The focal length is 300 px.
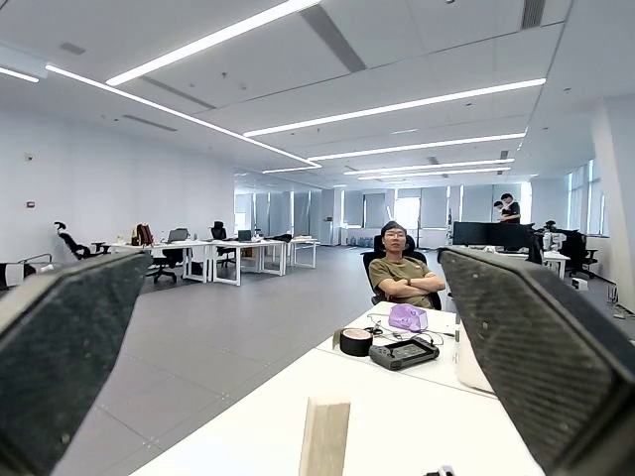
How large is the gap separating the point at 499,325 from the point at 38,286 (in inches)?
3.76

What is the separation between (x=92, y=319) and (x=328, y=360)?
0.806 metres

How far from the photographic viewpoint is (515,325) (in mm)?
63

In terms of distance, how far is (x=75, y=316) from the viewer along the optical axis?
2.44 inches

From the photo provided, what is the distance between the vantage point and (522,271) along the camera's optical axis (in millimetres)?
62

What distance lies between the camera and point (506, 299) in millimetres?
65

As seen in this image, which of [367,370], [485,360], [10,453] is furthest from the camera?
[367,370]

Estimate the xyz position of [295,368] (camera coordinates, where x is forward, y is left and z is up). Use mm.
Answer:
(768, 50, -304)

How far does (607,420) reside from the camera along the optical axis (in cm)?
4.4

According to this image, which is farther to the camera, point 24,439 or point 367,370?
point 367,370

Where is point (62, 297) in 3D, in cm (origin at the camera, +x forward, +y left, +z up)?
(5.8, 4.9, -0.9)

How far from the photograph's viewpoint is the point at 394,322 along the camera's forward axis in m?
1.006

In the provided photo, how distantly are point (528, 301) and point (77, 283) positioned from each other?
0.091m

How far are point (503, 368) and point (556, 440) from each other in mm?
16

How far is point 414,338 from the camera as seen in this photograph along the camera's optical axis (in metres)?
0.849

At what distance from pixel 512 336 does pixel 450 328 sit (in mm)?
1062

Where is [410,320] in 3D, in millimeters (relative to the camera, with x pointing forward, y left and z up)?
(991, -316, -234)

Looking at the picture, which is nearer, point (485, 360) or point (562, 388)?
point (562, 388)

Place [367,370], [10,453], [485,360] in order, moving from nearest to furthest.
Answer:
1. [10,453]
2. [485,360]
3. [367,370]

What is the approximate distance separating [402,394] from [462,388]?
5.85 inches

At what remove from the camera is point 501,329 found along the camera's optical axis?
2.64 inches

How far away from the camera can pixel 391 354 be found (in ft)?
2.551
